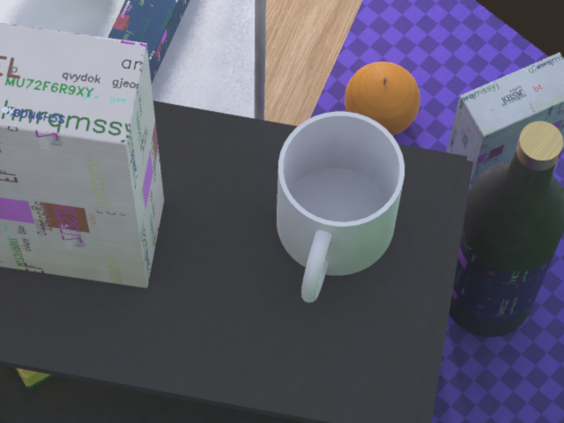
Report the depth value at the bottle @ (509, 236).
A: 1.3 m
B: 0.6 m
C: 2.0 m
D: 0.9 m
A
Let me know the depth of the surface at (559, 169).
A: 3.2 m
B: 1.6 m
B
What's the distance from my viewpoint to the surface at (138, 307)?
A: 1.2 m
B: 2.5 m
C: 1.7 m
A
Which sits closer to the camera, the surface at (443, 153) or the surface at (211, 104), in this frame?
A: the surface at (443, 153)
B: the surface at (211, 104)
A
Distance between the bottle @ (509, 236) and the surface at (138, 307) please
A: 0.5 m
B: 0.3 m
B
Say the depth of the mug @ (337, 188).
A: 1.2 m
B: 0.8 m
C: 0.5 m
A
